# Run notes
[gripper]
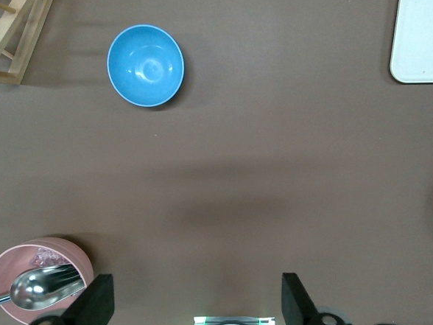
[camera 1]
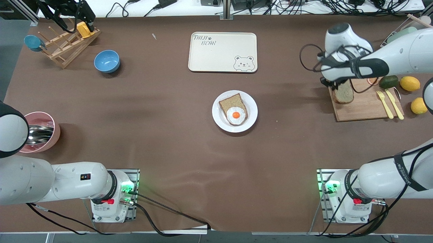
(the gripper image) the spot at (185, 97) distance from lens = 55 cm
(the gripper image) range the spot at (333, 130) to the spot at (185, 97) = 29 cm
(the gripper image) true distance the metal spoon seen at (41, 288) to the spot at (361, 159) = 71 cm
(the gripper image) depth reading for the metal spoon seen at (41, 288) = 58 cm
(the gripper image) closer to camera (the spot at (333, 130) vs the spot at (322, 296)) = The spot at (333, 130)
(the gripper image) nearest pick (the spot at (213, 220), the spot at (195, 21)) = The spot at (195, 21)
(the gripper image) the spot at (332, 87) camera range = 53 cm
